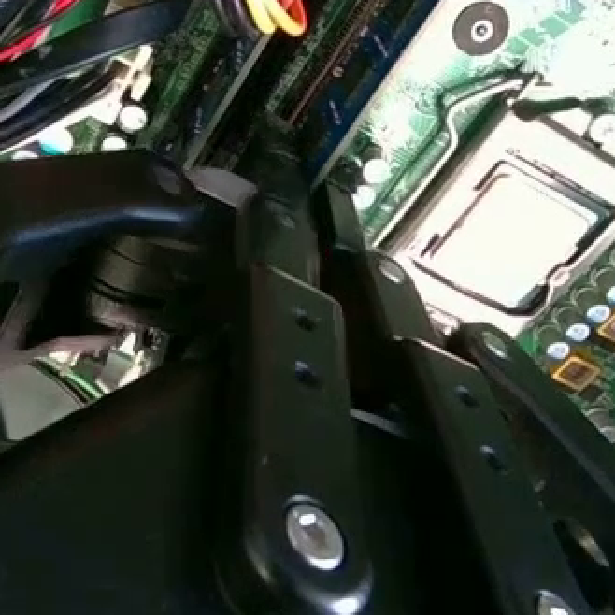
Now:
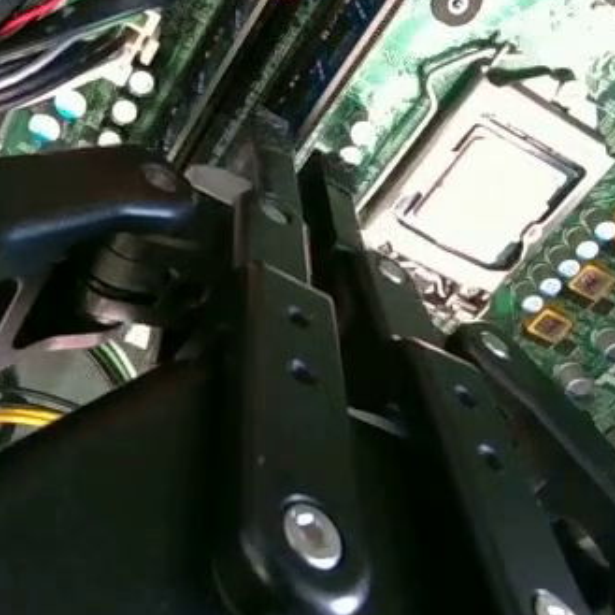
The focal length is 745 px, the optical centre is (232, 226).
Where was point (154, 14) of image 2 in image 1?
[145, 47]
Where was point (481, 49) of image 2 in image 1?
[507, 80]
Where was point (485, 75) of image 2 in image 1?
[510, 108]
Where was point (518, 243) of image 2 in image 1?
[543, 287]
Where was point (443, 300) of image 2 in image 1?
hidden
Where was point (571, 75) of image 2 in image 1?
[604, 108]
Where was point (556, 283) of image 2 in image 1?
[583, 329]
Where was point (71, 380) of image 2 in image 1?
hidden
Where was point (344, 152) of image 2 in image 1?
[356, 190]
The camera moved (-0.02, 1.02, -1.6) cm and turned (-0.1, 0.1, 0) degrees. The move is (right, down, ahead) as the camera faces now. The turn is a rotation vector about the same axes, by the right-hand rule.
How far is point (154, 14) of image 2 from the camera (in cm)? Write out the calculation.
In image 1: (145, 47)
Lens distortion: small
Corrected for the turn = (145, 47) rotated by (0.1, -0.1, 0) degrees = (144, 46)
Parallax in y = 46 - 14 = 32 px
Pixels from centre = 46 - 226 = -180 px
Depth = (focal length · move down - pixels from centre · move ahead) / parallax = (745 · 1.02 - (-180) · (-1.6)) / 32 = (759.9 - 288) / 32 = 471.9 / 32 = 14.7 cm
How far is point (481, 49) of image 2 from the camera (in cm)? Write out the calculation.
In image 1: (507, 80)
Lens distortion: small
Corrected for the turn = (507, 80) rotated by (0.1, -0.1, 0) degrees = (506, 79)
Parallax in y = 79 - 49 = 30 px
Pixels from centre = 79 - 226 = -147 px
Depth = (focal length · move down - pixels from centre · move ahead) / parallax = (745 · 1.02 - (-147) · (-1.6)) / 30 = (759.9 - 235.2) / 30 = 524.7 / 30 = 17.5 cm
